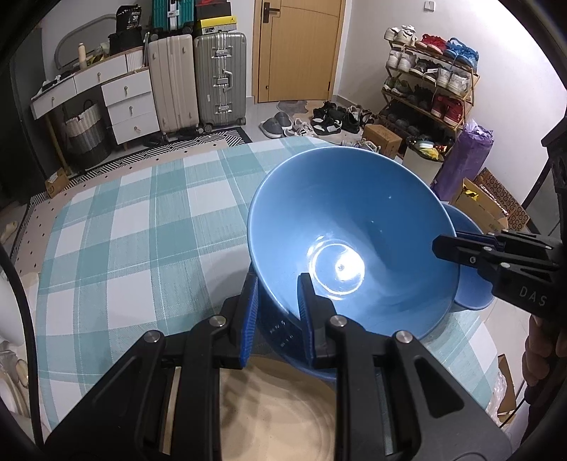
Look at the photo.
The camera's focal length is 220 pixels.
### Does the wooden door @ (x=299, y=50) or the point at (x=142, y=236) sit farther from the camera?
The wooden door @ (x=299, y=50) sits farther back.

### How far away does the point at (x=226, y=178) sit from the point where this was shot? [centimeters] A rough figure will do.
Around 46 cm.

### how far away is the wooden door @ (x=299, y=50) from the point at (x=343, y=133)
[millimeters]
Best guess: 1204 mm.

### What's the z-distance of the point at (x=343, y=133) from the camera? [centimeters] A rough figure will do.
186 cm.

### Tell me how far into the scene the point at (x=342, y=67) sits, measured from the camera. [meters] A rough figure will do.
2.28 m or so.

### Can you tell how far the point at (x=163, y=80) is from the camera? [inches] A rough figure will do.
I'd estimate 47 in.

